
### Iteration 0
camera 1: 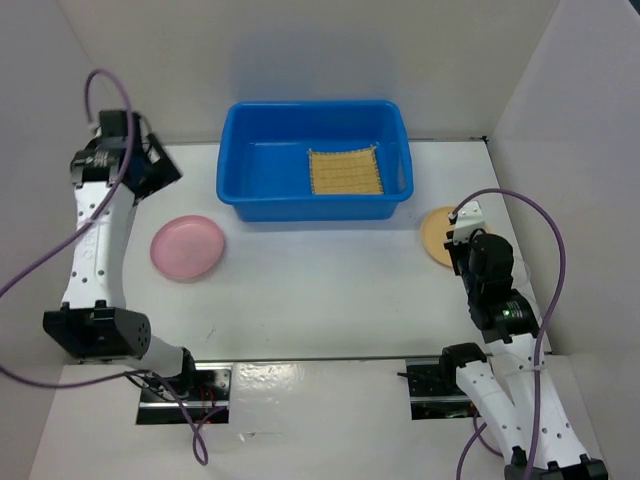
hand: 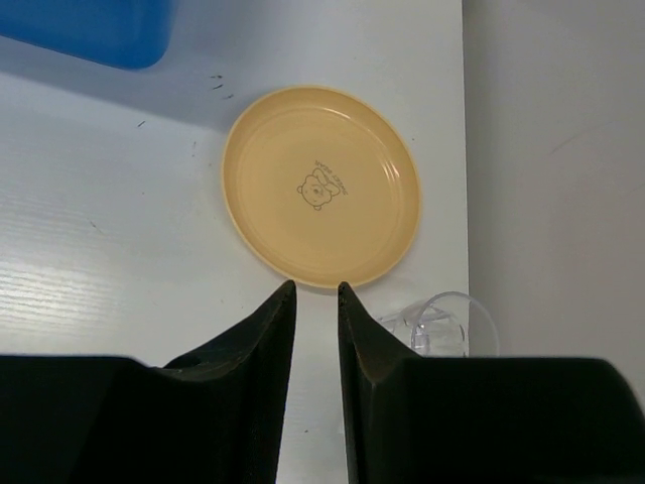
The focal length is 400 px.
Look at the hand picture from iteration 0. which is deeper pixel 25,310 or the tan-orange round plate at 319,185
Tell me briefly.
The tan-orange round plate at 319,185, by depth.
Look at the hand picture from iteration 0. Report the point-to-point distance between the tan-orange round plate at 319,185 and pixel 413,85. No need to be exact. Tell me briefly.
Roughly 19 centimeters in a straight line.

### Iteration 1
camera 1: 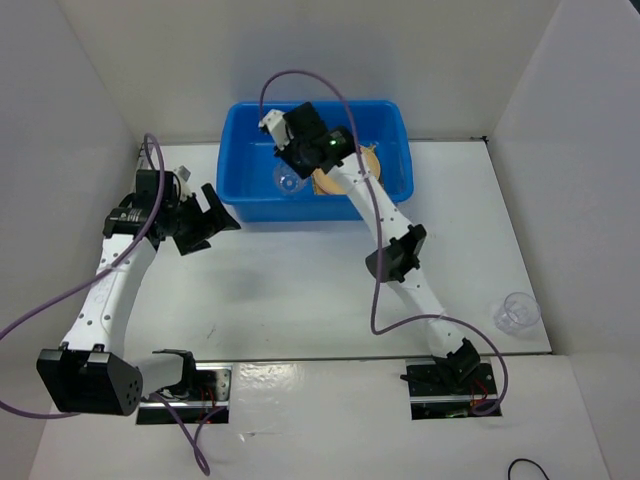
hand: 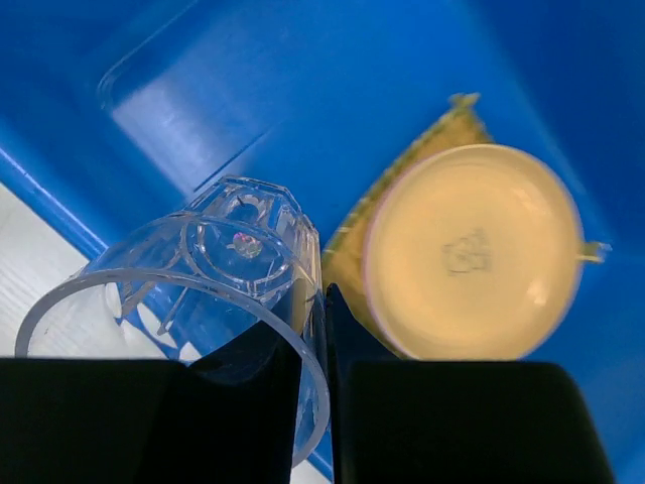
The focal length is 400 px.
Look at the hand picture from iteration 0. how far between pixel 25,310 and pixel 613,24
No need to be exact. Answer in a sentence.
I'd say 54 centimeters.
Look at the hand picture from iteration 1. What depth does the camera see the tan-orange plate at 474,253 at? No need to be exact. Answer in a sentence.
That's 37 centimeters.
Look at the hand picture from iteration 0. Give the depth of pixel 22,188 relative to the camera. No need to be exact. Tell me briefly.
Maybe 29 centimeters.
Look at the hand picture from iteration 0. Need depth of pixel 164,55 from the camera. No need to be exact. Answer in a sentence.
I'd say 36 centimeters.
